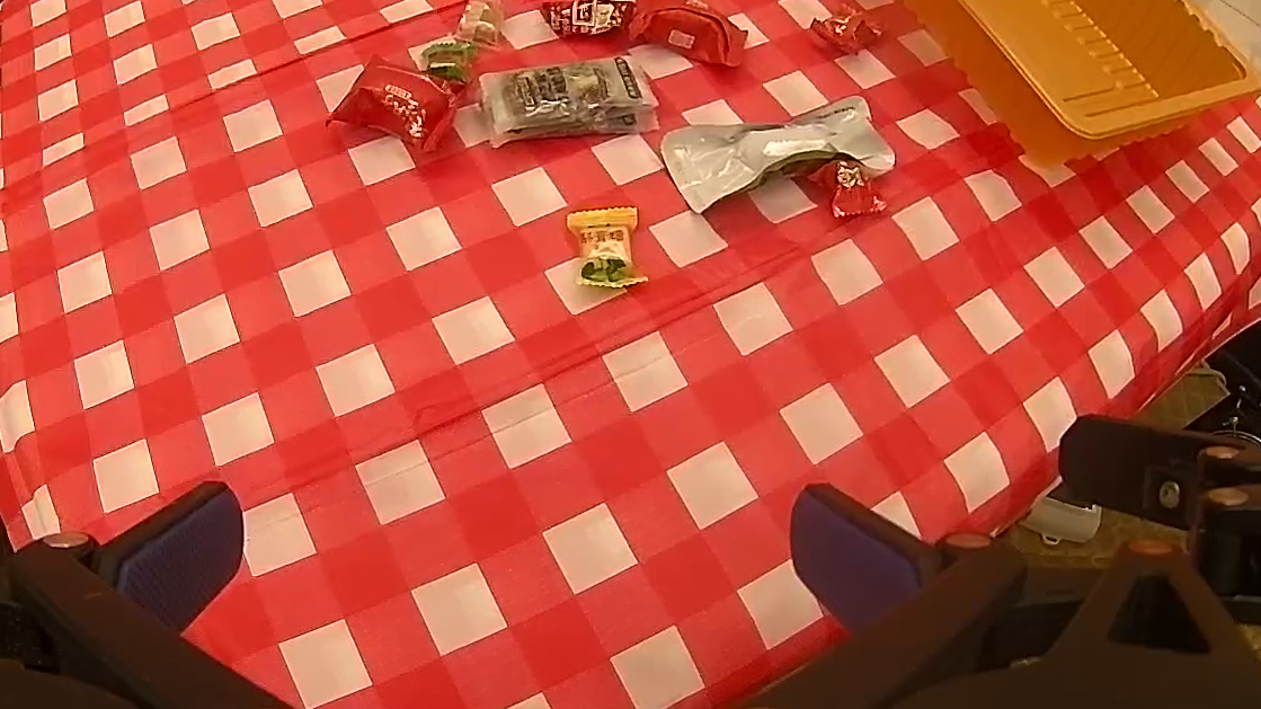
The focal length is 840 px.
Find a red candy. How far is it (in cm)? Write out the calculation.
Pixel: (391, 99)
Endpoints: (351, 86), (448, 126)
Size in the image = √((448 − 351)² + (126 − 86)²) = 105 px
True size ≈ 5.4 cm
Distance from the camera = focal length × true size ÷ size in the image = 840 × 5.4 ÷ 105 = 43.2 cm
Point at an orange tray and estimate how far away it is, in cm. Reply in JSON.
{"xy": [1080, 43], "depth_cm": 47.3}
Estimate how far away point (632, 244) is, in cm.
38.9
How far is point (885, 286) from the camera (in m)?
0.37
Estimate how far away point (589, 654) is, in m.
0.29
